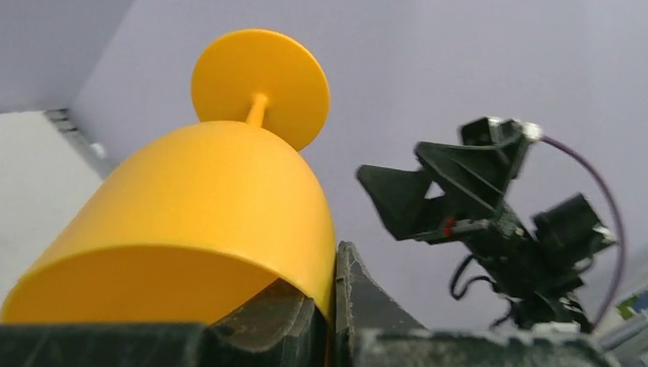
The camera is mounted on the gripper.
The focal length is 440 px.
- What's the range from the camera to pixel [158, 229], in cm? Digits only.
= 9.0
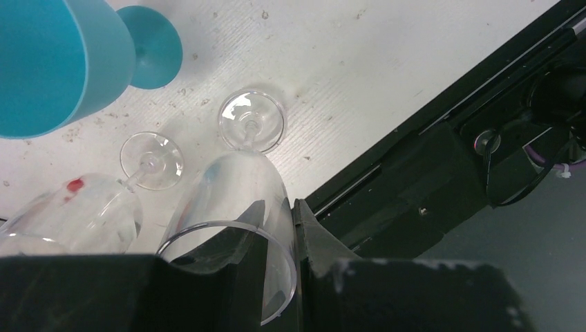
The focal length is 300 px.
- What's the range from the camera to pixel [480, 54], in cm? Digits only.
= 30.5
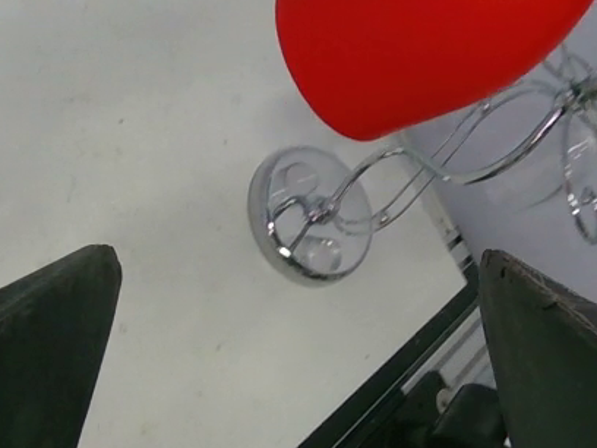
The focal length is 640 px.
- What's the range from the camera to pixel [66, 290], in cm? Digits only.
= 12.1
